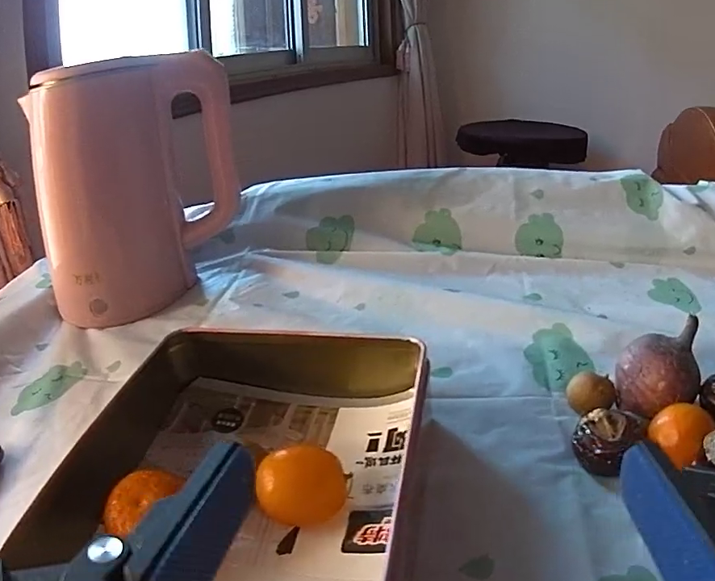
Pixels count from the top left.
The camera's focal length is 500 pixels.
Which one is less deep in the scene, the spot at 683,140 or the spot at 257,236?
spot at 257,236

Tell me if the spot at 661,416 is nearer to the camera than 360 millimetres. Answer yes or no.
yes

In this photo, does the spot at 311,91 lie less than 1000 millimetres from the point the shot was taken from? Answer yes or no.
no

